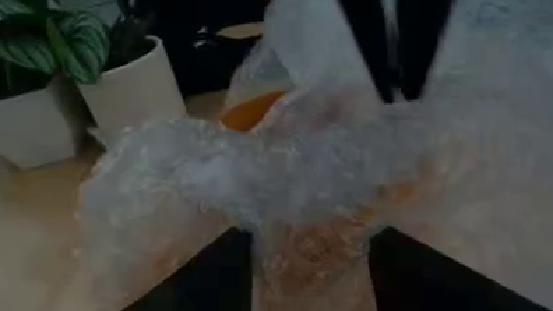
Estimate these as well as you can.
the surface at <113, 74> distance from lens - 33.7 centimeters.
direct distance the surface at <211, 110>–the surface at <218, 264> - 34.7 centimeters.
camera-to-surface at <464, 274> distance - 7.8 centimeters.
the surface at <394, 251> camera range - 9.0 centimeters.
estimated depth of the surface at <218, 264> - 8.0 centimeters.
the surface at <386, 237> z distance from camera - 9.7 centimeters.
